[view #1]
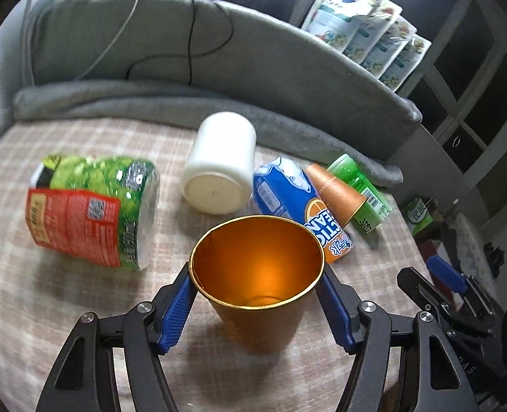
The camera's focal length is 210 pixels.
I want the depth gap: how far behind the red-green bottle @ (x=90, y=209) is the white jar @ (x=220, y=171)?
The white jar @ (x=220, y=171) is farther by 3.1 inches.
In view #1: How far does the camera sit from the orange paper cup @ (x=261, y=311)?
Roughly 3.3 inches from the viewpoint.
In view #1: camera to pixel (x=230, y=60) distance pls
Roughly 10.2 inches from the viewpoint.
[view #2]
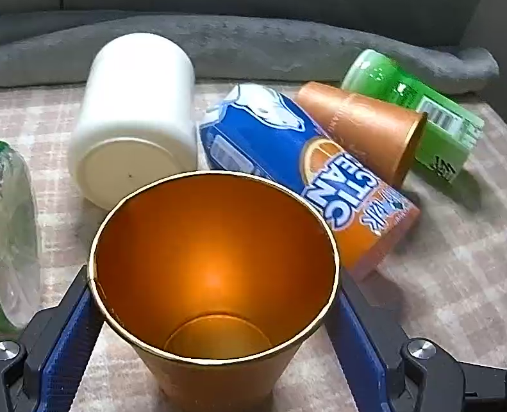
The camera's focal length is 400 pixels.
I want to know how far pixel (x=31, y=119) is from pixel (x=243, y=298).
Looks like 8.5 inches.
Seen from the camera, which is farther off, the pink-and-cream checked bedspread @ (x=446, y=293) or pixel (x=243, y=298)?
The pink-and-cream checked bedspread @ (x=446, y=293) is the farther one.
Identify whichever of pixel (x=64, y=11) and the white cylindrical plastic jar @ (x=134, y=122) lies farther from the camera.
pixel (x=64, y=11)
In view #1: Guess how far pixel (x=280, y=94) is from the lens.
About 12.4 inches from the camera.
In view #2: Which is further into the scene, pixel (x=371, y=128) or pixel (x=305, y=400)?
Pixel (x=371, y=128), I'd say.
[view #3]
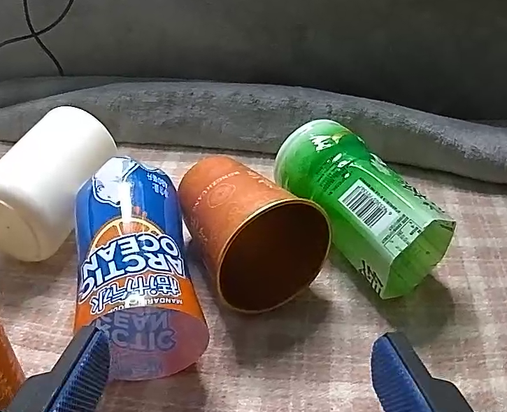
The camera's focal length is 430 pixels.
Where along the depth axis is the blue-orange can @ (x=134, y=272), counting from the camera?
Looks like 7.3 inches.
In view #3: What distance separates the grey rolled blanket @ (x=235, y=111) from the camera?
That's 13.9 inches.
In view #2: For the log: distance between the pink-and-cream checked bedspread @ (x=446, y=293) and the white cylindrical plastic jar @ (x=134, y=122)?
~8.1 inches
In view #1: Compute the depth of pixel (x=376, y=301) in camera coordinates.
Estimated at 8.8 inches.
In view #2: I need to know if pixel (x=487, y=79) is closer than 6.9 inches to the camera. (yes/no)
No.
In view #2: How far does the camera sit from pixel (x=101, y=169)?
About 7.4 inches from the camera.
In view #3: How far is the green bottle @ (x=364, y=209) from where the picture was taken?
9.3 inches or so.
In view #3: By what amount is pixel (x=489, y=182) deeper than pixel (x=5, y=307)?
Pixel (x=489, y=182) is 3.7 inches farther back.
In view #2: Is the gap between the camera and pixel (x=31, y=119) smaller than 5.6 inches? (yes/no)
No.
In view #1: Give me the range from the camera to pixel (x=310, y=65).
About 10.8 inches.
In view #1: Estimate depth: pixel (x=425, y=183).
I'd estimate 21.5 inches.
